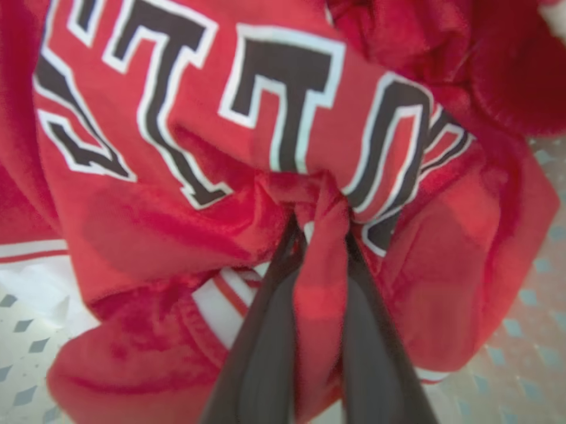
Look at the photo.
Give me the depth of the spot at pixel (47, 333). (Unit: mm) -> Around 128 mm
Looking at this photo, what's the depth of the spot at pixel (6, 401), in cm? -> Around 10.5 cm
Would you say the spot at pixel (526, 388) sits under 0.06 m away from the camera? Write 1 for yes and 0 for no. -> 0
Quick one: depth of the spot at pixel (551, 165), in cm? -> Around 9.5 cm
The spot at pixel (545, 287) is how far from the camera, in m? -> Around 0.093 m
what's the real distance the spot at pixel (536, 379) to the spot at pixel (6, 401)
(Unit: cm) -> Around 18.6 cm
